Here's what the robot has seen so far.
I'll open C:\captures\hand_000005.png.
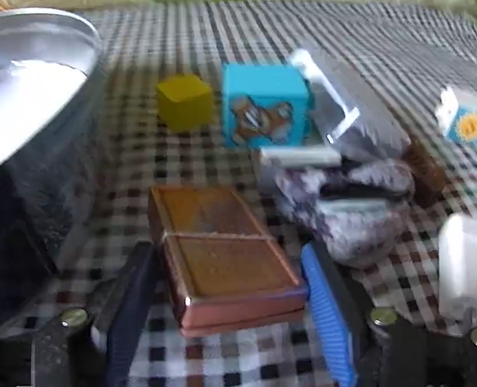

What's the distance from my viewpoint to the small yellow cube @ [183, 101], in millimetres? about 204 millimetres
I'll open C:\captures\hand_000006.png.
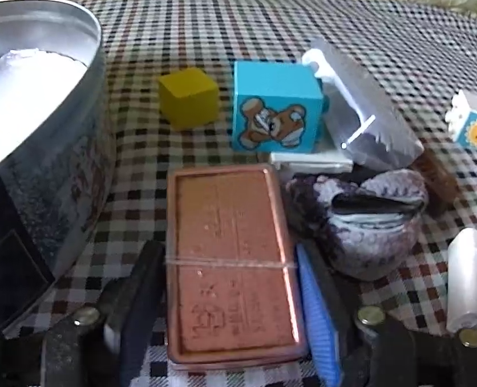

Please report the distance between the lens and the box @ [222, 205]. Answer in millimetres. about 124 millimetres
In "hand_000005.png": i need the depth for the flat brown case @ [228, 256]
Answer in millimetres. about 114 millimetres
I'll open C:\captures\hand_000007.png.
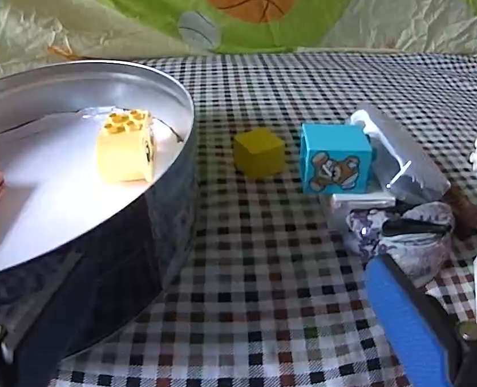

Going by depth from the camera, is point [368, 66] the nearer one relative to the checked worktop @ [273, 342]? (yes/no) no
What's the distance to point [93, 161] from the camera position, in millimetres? about 259 millimetres
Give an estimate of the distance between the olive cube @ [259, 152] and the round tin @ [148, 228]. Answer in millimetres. about 121 millimetres
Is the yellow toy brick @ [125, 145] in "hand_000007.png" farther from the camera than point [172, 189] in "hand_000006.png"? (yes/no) yes
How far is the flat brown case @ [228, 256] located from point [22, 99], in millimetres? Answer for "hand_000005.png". about 216 millimetres
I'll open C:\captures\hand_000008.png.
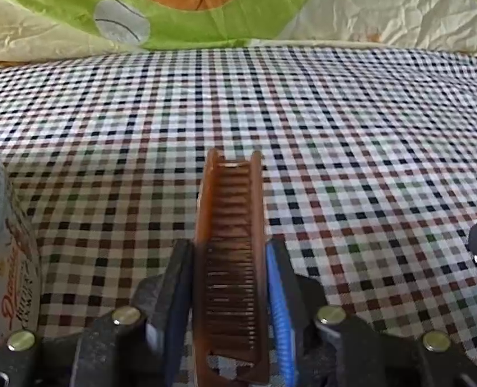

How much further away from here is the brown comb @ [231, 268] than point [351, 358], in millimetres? about 49 millimetres
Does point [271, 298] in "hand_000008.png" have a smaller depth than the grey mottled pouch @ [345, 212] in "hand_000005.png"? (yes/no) yes
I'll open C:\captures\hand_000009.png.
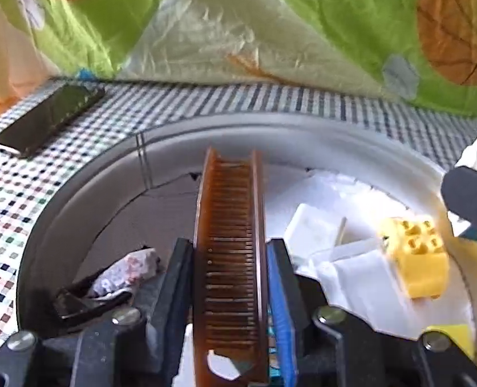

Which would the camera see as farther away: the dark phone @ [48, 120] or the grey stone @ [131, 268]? the dark phone
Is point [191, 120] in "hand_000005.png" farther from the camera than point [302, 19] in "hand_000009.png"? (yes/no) no
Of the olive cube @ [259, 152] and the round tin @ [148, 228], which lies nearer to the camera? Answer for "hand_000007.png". the round tin
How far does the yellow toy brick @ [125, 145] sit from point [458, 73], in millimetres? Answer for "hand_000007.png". about 530 millimetres
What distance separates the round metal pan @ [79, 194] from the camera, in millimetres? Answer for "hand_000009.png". about 204 millimetres
